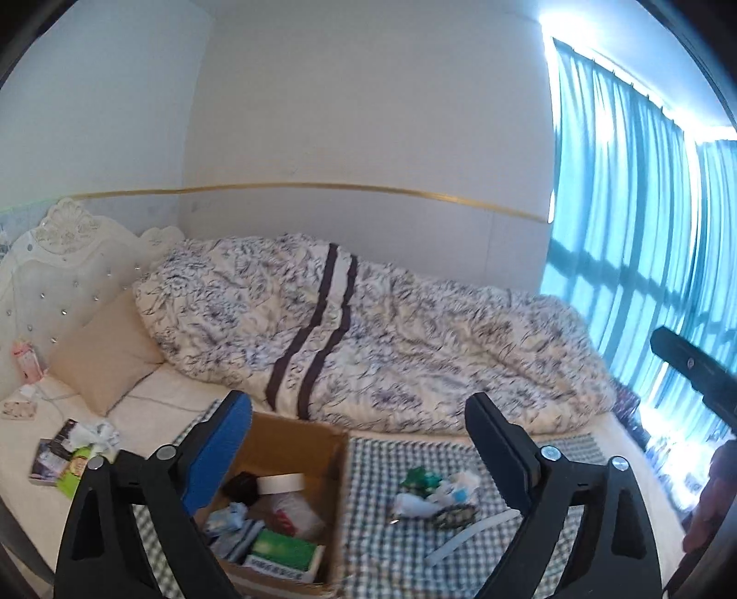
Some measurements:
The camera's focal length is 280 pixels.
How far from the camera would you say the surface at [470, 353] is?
836 mm
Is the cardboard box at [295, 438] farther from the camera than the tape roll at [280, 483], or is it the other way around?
The cardboard box
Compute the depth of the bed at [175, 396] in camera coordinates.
631 mm
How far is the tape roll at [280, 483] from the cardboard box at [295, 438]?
85 mm
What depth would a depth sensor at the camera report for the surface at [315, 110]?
1129 mm
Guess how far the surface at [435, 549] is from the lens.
336 mm
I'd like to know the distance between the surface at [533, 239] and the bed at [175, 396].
1572 mm
